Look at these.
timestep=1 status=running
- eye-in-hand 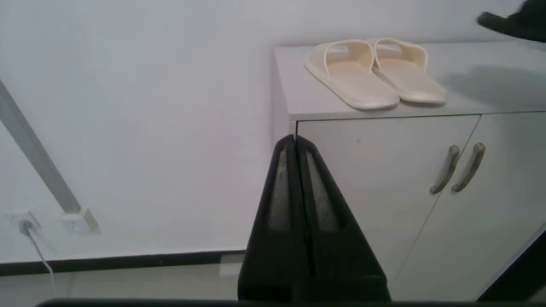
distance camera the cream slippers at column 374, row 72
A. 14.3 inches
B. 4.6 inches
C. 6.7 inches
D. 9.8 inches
A
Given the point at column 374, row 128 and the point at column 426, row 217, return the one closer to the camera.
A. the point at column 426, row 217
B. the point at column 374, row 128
B
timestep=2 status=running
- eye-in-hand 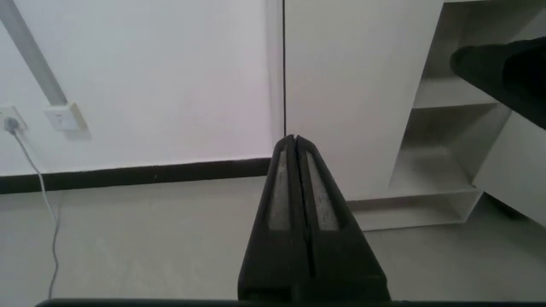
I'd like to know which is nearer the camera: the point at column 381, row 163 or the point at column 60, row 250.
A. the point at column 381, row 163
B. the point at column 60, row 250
A
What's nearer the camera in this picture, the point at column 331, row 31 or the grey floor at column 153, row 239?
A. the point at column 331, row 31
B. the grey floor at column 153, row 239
A
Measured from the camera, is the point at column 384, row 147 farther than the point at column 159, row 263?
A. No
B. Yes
A
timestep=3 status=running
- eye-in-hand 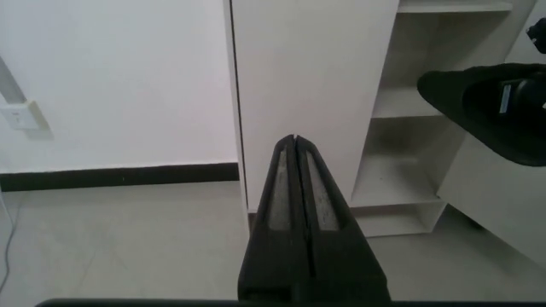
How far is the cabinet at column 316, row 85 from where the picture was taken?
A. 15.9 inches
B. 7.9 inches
A
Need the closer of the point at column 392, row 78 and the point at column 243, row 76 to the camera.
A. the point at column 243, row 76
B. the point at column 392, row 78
A
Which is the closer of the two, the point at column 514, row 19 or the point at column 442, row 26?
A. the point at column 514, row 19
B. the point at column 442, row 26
A
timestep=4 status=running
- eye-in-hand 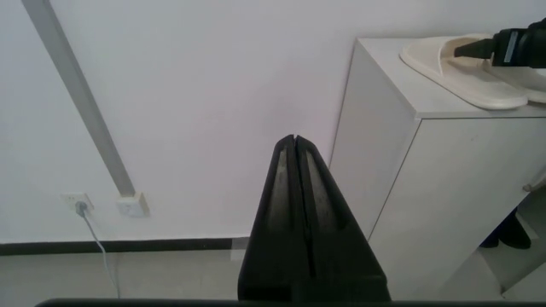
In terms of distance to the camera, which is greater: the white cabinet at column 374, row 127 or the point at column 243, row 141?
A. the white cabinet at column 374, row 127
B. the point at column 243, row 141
B
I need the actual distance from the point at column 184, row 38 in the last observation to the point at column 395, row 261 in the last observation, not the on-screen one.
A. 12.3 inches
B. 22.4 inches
B
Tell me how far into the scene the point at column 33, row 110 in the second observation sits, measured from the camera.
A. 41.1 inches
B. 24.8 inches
B
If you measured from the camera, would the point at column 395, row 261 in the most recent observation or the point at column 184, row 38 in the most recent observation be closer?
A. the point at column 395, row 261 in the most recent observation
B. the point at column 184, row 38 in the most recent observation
B
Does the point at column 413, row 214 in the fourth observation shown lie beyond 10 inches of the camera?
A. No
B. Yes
B
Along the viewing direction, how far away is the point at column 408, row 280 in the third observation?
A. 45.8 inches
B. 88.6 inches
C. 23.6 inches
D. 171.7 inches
C
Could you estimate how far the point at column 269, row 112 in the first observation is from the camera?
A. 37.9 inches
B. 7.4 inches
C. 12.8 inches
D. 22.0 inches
D
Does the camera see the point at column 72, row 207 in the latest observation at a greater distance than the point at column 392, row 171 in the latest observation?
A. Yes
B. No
A
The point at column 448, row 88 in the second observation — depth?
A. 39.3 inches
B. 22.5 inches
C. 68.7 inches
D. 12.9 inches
B
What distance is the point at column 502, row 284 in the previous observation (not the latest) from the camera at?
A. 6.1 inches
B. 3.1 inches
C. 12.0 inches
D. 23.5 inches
D
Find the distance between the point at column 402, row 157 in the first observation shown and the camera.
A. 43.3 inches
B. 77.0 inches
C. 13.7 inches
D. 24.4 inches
C
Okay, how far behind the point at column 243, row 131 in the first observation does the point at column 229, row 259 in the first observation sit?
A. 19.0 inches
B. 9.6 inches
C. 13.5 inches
B
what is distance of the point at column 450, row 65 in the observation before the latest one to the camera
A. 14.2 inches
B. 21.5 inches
B
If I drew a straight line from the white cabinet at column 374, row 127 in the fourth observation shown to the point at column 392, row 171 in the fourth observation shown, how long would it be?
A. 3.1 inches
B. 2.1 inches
A
